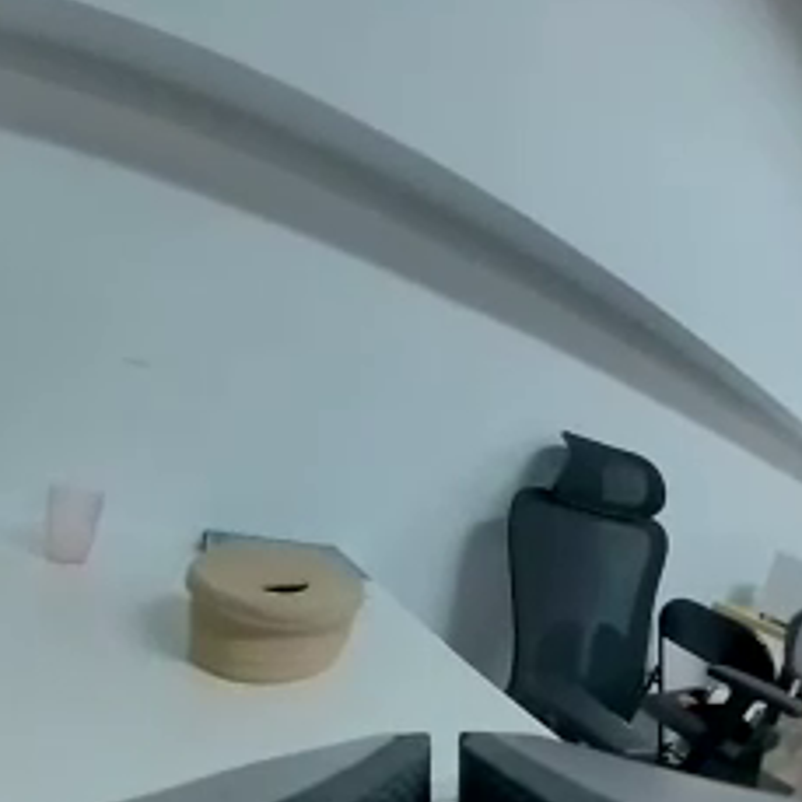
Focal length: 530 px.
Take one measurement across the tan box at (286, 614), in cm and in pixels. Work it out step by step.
Real size: about 17.7 cm
Endpoints: (190, 602), (350, 622)
Size in the image = sqrt((350 - 190)^2 + (622 - 602)^2) = 161 px
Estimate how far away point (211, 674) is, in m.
0.509
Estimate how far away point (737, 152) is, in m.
1.288
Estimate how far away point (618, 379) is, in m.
1.373
